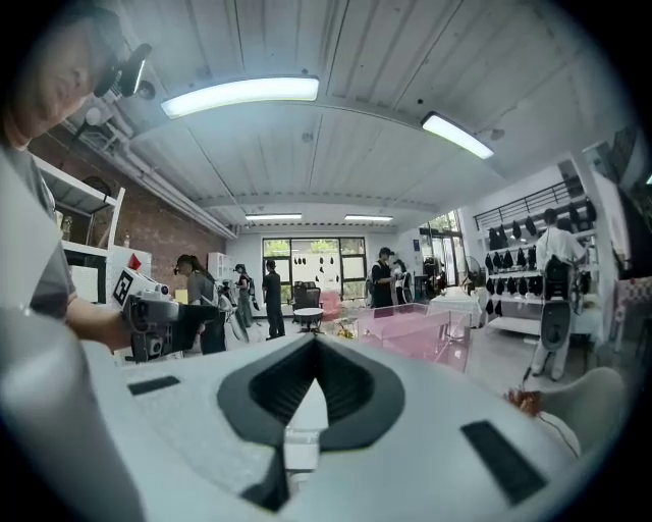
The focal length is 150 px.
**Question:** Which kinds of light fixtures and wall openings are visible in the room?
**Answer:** Ceiling lights and windows

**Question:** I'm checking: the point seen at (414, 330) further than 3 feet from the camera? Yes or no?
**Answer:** no

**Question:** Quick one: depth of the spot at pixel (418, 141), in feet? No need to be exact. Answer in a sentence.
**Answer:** The distance from the camera to the spot at pixel (418, 141) is 5 feet.

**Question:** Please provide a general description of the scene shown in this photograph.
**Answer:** The photograph is a wide-angle view of a bright indoor workspace in which several people are standing. A person is close to the camera on the left, and dark items hang on a wall rack on the right. Windows are visible at the far end of the room.

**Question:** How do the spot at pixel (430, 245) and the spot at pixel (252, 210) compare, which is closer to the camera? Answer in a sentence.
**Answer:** The nearer to the camera, of the spot at pixel (430, 245) and the spot at pixel (252, 210), is the spot at pixel (252, 210).

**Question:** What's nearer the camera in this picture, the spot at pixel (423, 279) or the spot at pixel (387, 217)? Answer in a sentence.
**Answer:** Of the two, the spot at pixel (423, 279) and the spot at pixel (387, 217), the one nearest the camera is the spot at pixel (387, 217).

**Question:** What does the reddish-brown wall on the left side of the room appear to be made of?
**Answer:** Brick

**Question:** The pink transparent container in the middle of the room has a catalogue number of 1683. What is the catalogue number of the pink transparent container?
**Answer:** The catalogue number of the pink transparent container is 1683.

